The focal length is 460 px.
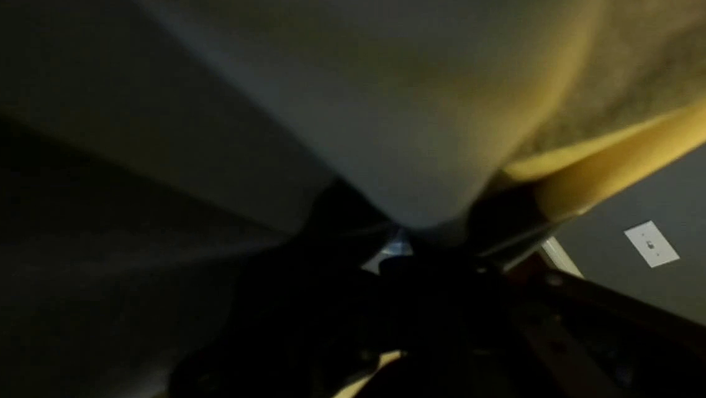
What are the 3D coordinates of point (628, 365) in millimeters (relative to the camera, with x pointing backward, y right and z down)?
(-107, 63, 38)

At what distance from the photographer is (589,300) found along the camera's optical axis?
0.365 ft

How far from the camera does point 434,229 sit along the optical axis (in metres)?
0.128

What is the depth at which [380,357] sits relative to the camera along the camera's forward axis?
0.128 meters

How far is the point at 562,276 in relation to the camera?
0.392 ft

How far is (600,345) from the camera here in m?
0.108

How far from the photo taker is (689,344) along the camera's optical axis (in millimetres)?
96

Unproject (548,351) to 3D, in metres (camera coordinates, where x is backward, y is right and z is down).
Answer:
(-0.086, 0.036, 0.028)

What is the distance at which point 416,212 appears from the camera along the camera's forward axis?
0.385 feet

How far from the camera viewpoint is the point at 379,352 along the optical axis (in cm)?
12.6

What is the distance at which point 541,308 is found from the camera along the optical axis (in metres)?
0.099
